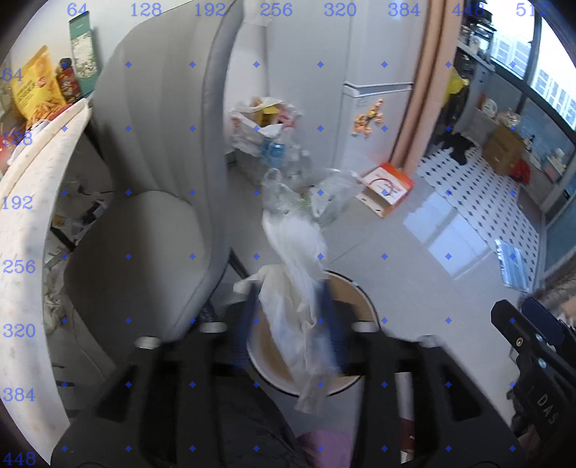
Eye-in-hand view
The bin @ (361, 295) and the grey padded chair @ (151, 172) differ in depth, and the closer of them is the bin.
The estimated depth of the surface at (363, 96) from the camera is 626mm.
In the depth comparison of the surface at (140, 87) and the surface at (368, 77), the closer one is the surface at (140, 87).
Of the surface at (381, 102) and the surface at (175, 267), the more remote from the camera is the surface at (381, 102).
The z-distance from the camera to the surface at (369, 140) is 850mm.
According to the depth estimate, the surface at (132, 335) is 310mm from the camera.
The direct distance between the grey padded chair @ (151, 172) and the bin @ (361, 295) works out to 571mm.
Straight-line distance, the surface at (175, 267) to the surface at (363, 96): 753mm.
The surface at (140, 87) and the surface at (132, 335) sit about 514mm from each other.
